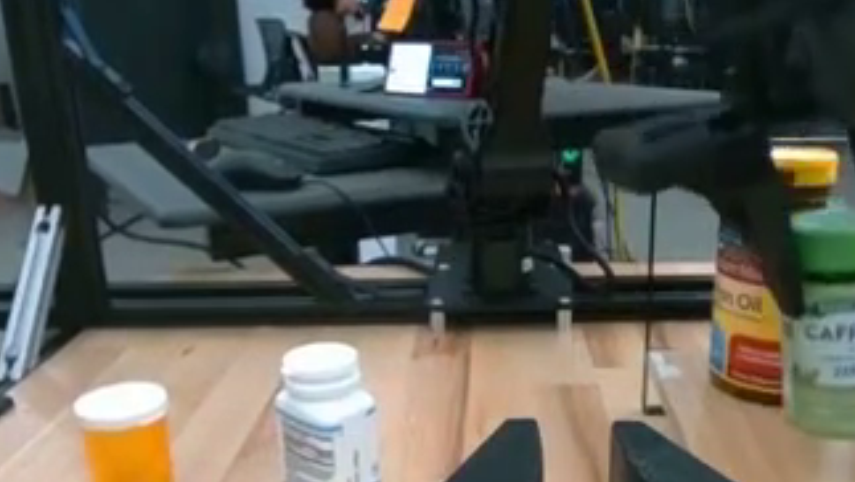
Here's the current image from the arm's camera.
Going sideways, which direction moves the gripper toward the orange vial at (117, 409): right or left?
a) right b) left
b)
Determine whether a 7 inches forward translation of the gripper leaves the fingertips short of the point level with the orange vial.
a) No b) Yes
b)
